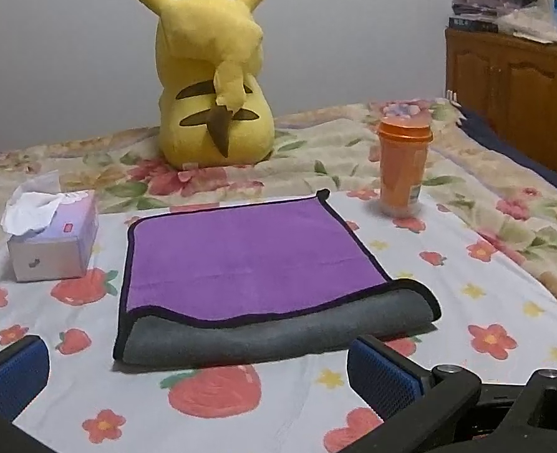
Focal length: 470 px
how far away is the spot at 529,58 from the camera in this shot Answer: 58.7 in
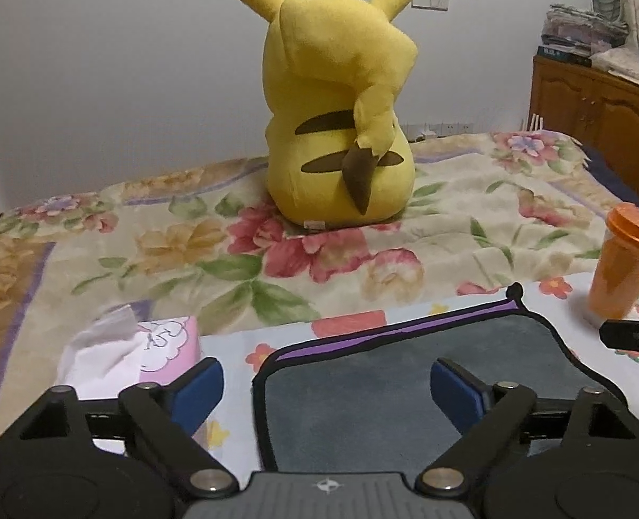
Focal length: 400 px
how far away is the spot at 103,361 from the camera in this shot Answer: 10.2 in
